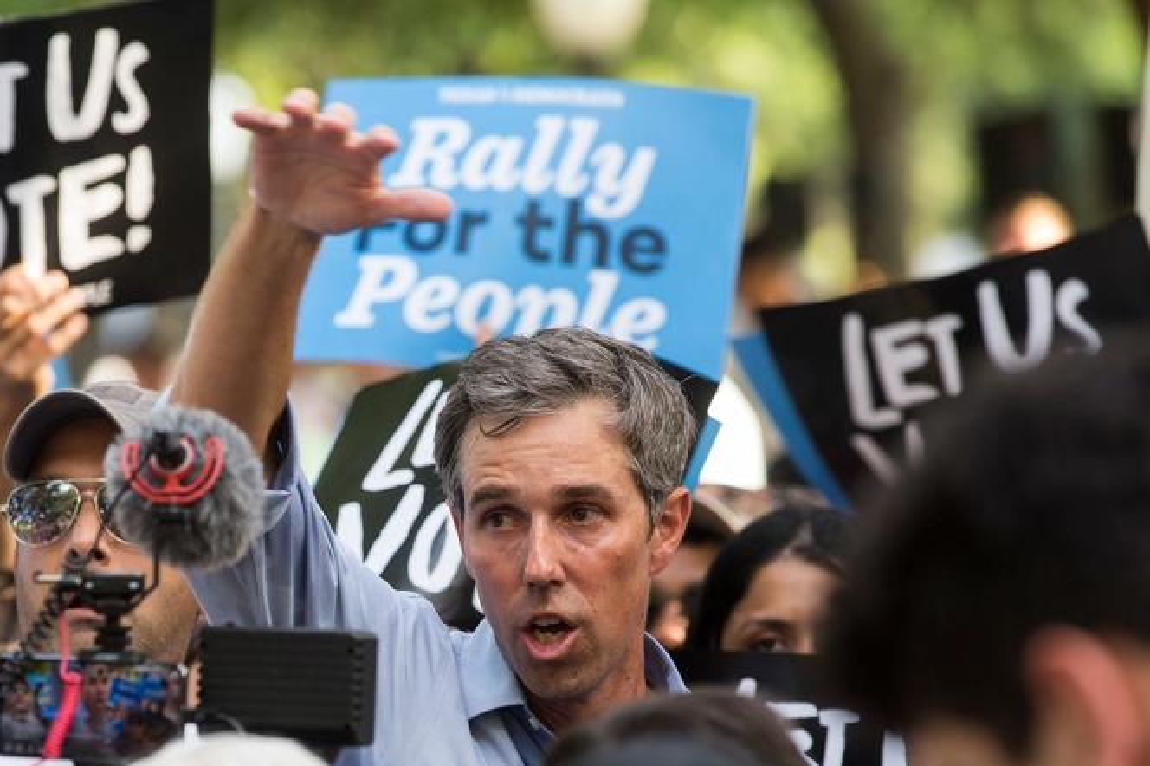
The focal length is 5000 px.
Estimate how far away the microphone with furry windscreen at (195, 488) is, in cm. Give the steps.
Edges: (184, 406), (184, 572)
Real span: about 21.1 cm
Span in pixels = 572 - 406 = 166 px
Depth = focal length * real span / span in pixels = 5000 * 21.1 / 166 = 635.5 cm
